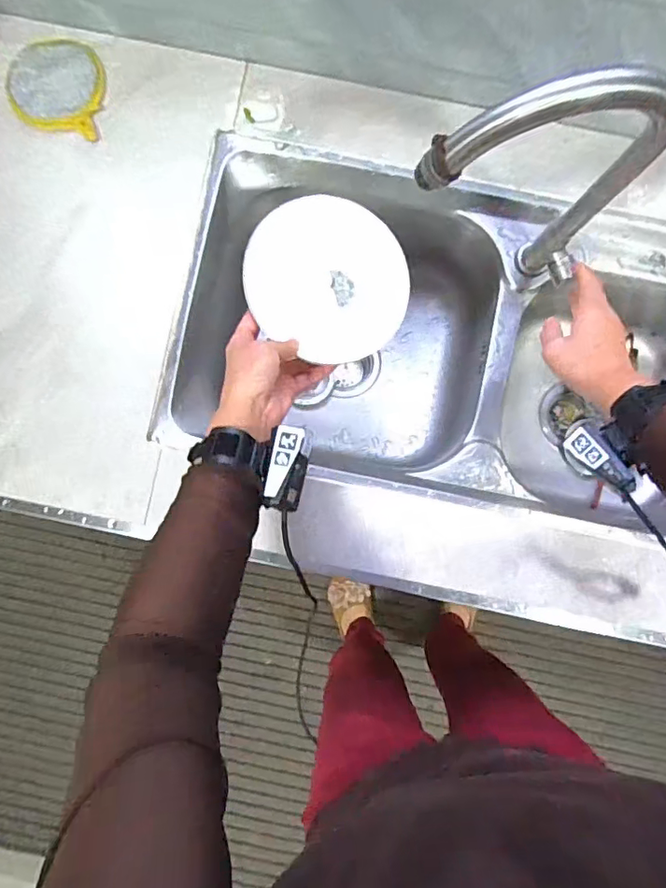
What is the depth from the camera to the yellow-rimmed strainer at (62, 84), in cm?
63.8
